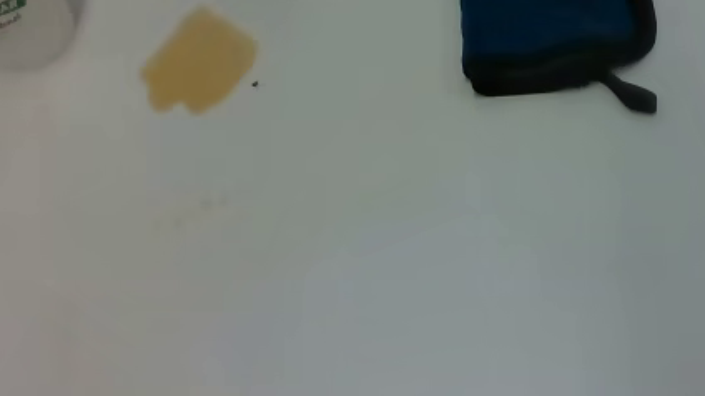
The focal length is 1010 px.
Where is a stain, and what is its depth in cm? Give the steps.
Pixel: (208, 54)
Edges: (161, 110), (232, 25)
Size in the image = sqrt((232 - 161)**2 + (110 - 25)**2) = 111 px
Physical size ~ 6.9 cm
Depth = focal length * physical size / size in the image = 1010 * 6.9 / 111 = 62.8 cm
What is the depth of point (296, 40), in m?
0.603
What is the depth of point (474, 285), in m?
0.507
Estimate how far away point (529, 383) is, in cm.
47.8
